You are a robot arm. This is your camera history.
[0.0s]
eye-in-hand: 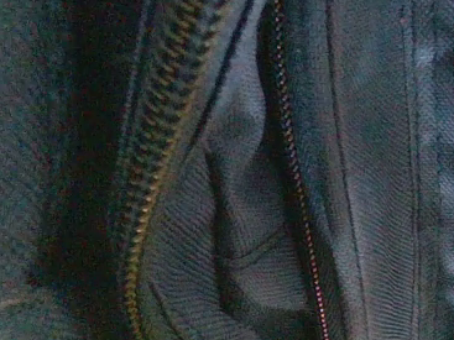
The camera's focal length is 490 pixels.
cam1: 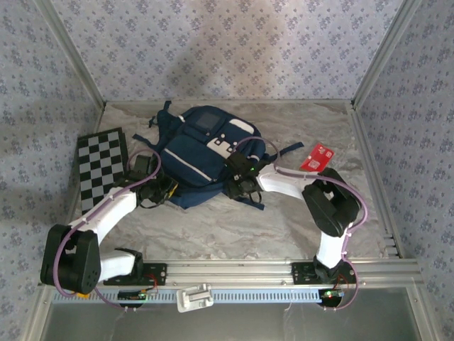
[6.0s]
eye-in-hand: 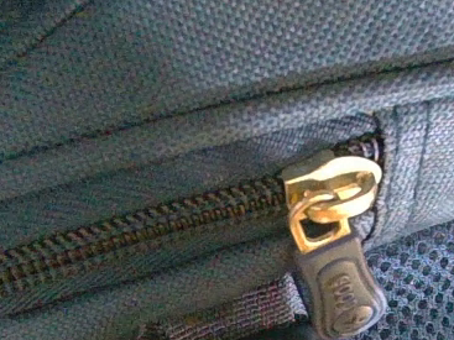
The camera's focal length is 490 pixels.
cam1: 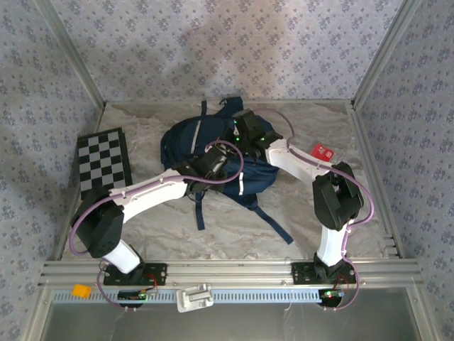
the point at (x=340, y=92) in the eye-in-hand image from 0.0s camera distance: 0.094 m
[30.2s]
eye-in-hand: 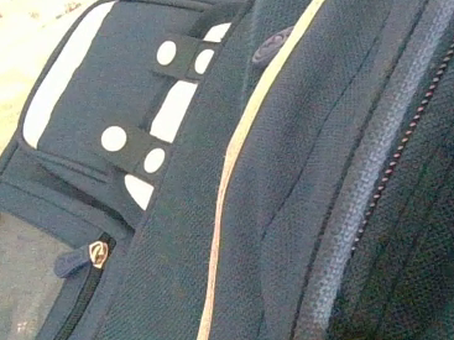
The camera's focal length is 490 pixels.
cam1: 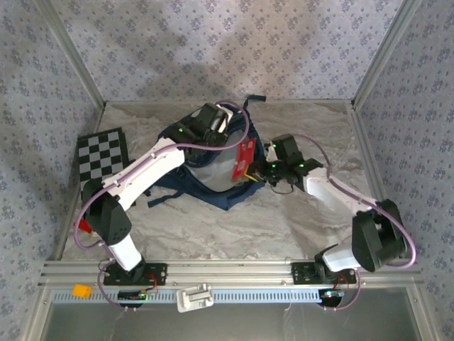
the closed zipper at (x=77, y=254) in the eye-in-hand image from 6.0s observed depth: 0.079 m
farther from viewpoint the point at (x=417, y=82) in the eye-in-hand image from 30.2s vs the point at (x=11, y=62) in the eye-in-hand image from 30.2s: The point at (x=11, y=62) in the eye-in-hand image from 30.2s
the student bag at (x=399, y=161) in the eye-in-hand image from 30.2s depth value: 0.079 m
